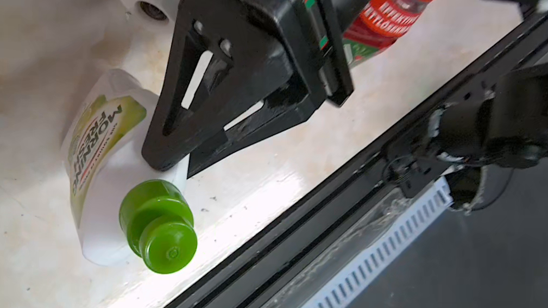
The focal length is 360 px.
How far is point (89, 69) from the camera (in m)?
0.324
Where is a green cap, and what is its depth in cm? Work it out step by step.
Position in the image: (159, 228)
Endpoints: (138, 184), (180, 269)
Apparent size = √((180 - 138)² + (269 - 184)²) = 95 px
Actual size ≈ 4.0 cm
Distance = focal length · actual size / apparent size = 360 · 4.0 / 95 = 15.2 cm
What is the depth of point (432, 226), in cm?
48.1
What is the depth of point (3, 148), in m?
0.301
